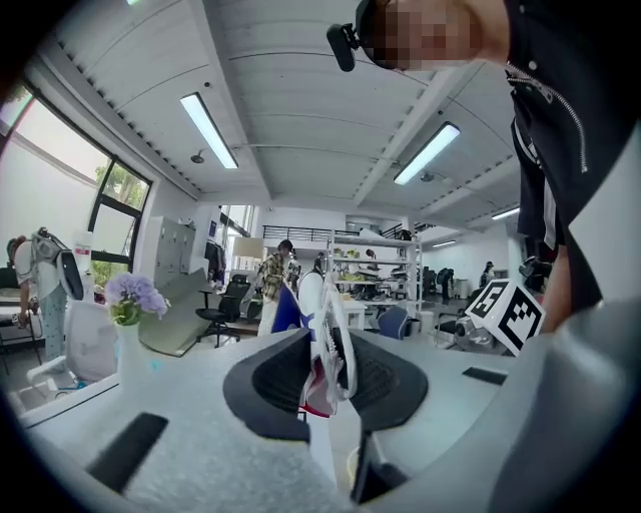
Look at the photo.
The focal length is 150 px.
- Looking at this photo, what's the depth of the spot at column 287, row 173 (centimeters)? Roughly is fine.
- Approx. 259 cm
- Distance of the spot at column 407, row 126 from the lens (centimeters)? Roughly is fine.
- Approx. 130 cm
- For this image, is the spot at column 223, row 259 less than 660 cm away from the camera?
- Yes
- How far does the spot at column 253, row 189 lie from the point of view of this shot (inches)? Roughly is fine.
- Approx. 125 in
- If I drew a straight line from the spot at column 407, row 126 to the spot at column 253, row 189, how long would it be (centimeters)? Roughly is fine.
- Approx. 315 cm
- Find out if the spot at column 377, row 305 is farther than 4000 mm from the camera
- No
